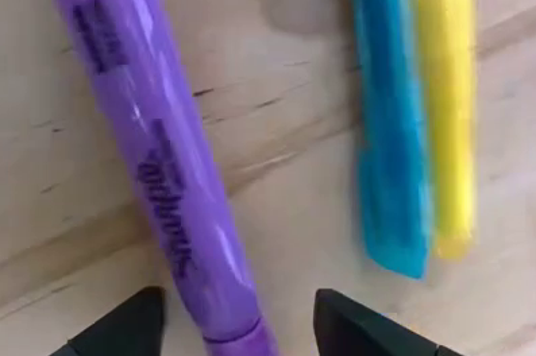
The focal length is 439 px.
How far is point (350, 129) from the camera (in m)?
0.10
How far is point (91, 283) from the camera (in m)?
0.10
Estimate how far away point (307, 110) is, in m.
0.10
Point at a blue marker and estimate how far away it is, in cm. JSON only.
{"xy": [392, 139], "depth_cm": 9.6}
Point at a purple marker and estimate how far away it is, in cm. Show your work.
Pixel: (177, 219)
Edges: (148, 211), (220, 182)
Size in the image = √((220 − 148)² + (211 − 182)²) = 78 px
Real size ≈ 1.5 cm
Distance from the camera = focal length × real size / size in the image = 439 × 1.5 / 78 = 8.4 cm
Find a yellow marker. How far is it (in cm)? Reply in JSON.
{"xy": [446, 112], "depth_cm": 9.4}
